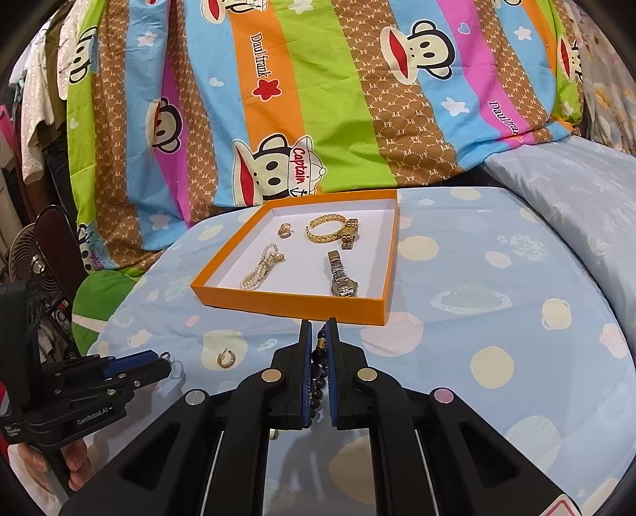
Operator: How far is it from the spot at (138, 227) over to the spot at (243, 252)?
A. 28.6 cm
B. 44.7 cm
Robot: B
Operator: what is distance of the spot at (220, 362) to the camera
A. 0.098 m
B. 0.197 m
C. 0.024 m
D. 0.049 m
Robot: B
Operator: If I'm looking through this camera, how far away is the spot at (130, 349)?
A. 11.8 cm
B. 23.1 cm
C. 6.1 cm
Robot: B
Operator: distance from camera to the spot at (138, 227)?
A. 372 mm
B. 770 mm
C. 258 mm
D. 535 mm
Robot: D
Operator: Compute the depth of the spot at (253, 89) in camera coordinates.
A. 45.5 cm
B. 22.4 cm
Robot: A
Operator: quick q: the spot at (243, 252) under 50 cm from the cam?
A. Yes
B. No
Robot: A
